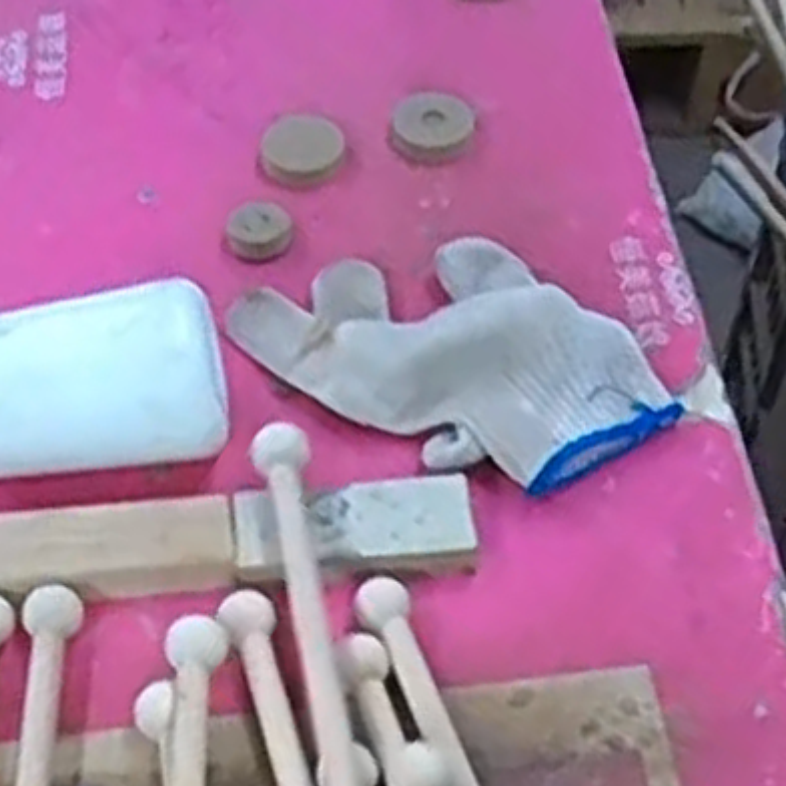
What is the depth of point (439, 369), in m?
0.496
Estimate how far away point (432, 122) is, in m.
0.595
